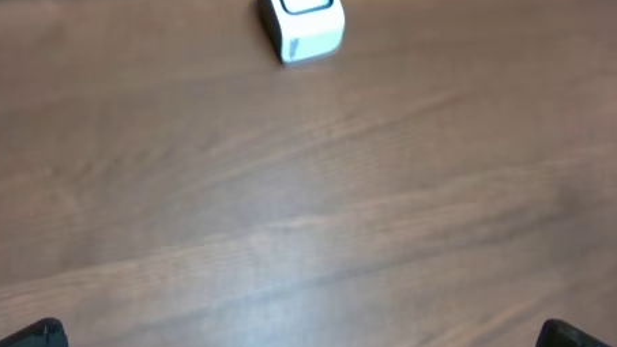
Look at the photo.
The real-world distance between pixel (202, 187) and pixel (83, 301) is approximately 16.9 cm.
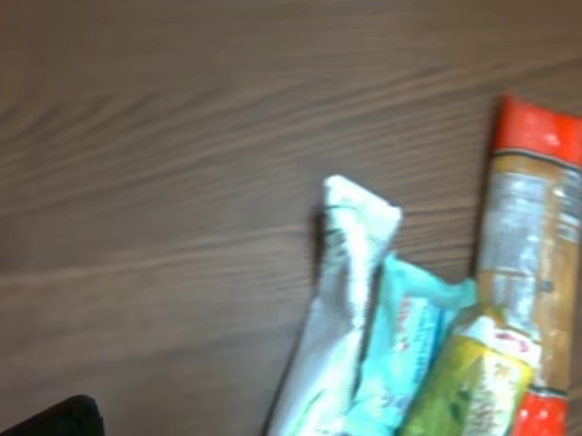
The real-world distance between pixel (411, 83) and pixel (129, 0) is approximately 23.4 cm.
